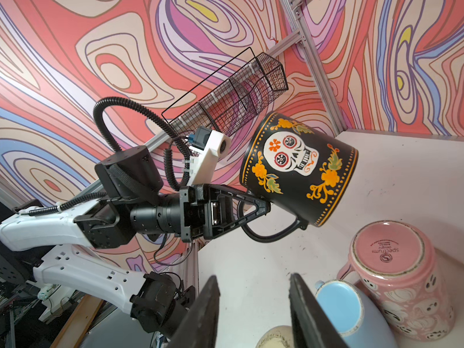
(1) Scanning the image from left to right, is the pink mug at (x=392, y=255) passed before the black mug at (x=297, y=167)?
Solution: No.
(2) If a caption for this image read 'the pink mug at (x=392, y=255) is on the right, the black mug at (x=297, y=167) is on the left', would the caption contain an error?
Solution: No.
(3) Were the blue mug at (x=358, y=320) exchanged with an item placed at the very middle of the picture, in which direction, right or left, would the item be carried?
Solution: Right.
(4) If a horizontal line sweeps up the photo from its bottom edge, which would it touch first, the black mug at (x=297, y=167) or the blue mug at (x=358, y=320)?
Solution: The blue mug.
